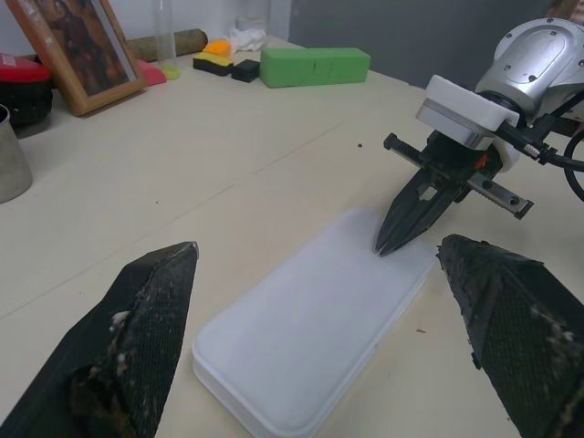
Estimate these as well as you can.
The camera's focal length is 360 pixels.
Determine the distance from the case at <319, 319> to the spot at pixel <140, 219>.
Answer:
0.191 metres
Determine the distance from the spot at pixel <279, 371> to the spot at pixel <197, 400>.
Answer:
0.053 metres
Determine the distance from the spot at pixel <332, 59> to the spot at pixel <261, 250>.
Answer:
0.466 metres
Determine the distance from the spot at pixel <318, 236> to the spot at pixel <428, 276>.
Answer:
0.101 metres
